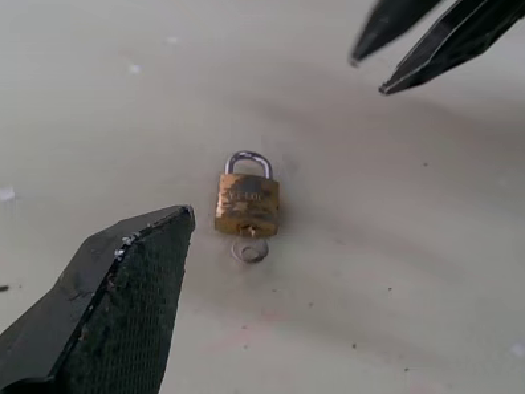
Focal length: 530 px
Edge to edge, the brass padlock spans 2.3 centimeters.
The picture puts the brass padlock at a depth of 19.7 centimeters.
